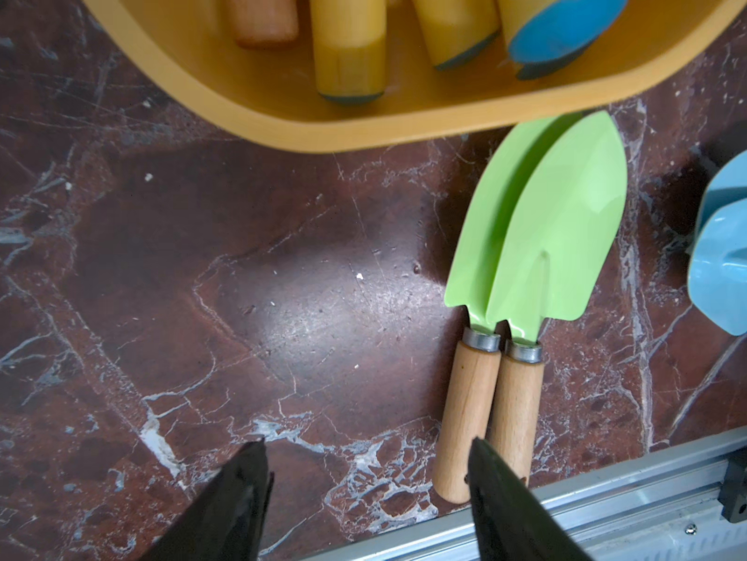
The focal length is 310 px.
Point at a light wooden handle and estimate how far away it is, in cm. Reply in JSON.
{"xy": [475, 369], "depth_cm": 15.8}
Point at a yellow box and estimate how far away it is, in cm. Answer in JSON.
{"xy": [176, 49], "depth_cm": 6.9}
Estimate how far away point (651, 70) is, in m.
0.079
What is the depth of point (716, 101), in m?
0.153
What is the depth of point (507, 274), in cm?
15.4
